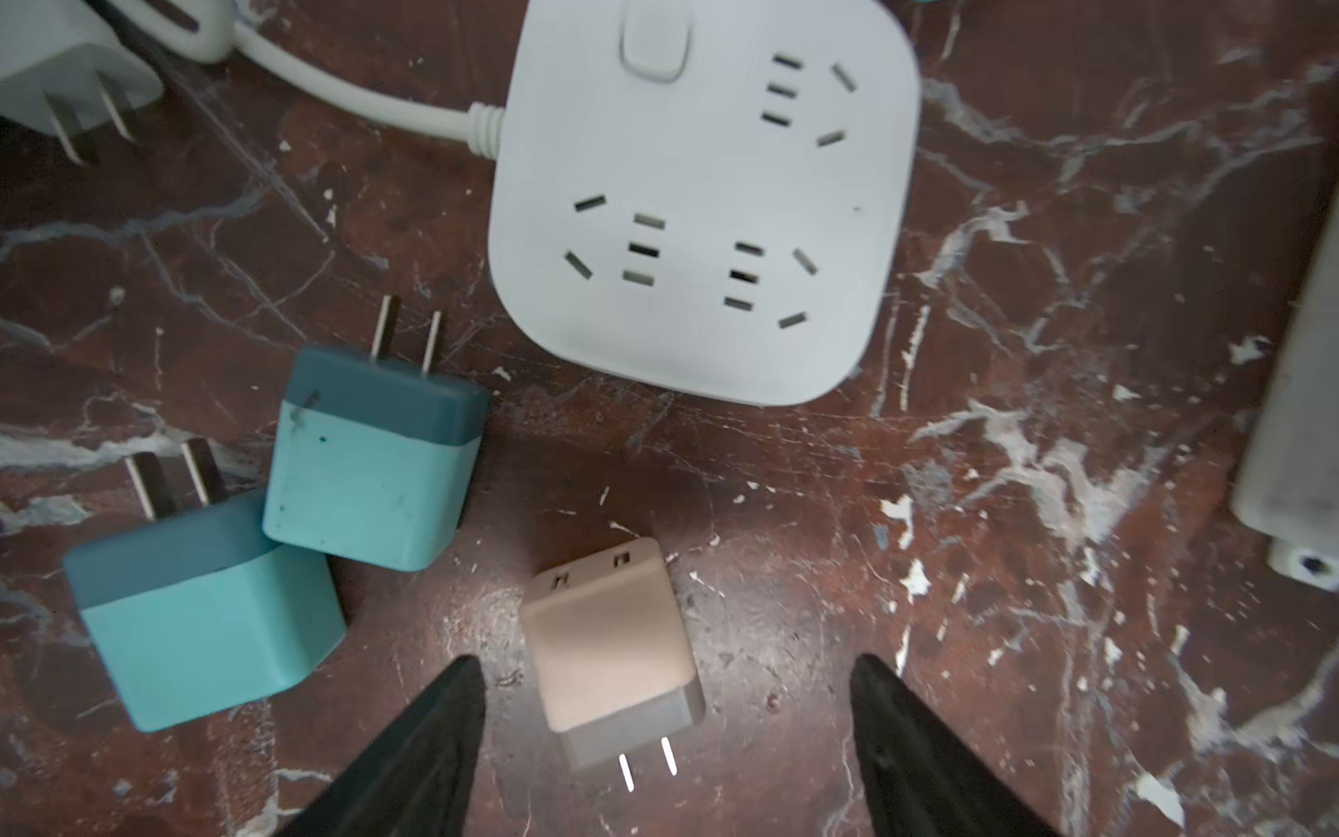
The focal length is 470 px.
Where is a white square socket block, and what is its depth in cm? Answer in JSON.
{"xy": [699, 199], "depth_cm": 11.2}
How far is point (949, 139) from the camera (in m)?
0.149
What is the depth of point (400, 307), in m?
0.135
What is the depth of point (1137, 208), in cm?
15.8
